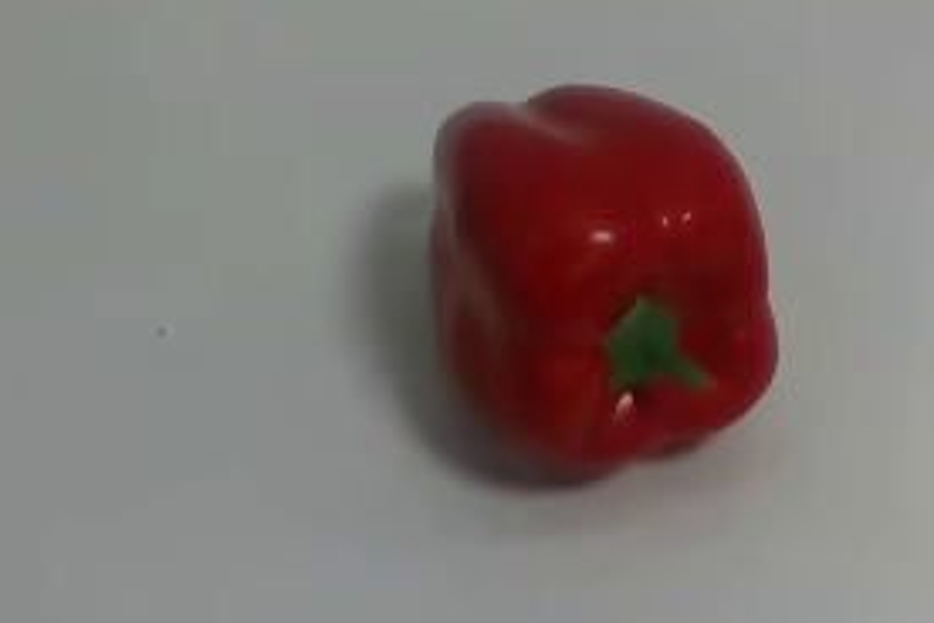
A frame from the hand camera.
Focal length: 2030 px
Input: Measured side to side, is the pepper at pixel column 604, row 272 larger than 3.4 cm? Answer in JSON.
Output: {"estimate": true}
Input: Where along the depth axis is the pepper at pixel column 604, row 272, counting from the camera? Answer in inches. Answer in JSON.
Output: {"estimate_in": 16.3}
